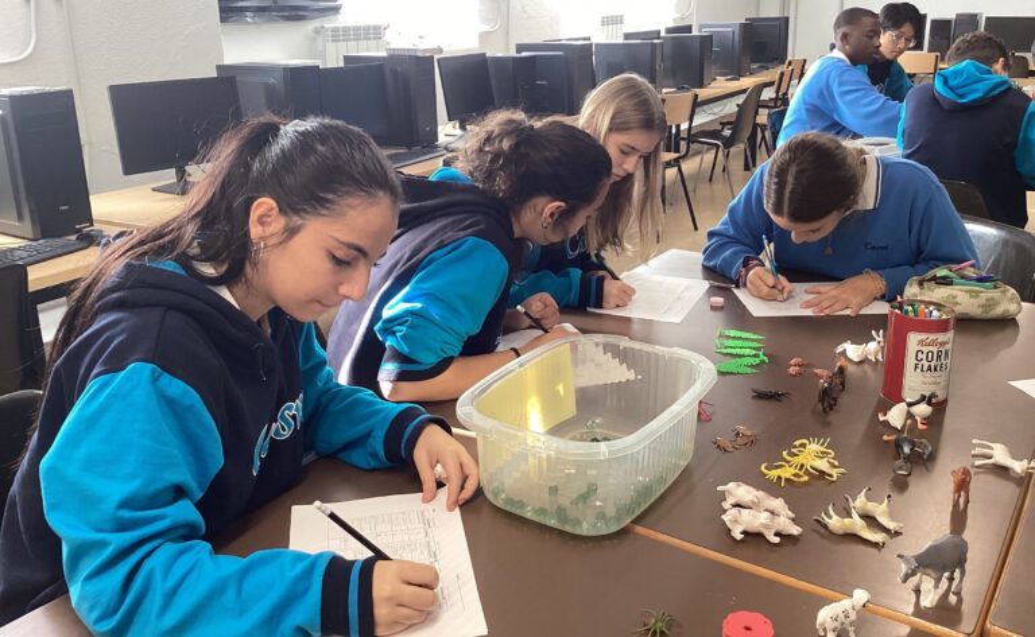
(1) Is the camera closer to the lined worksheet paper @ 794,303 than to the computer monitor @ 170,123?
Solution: Yes.
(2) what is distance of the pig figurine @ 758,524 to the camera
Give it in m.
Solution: 1.55
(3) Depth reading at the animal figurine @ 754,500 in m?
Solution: 1.59
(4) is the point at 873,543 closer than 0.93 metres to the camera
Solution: No.
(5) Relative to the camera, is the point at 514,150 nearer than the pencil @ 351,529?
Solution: No.
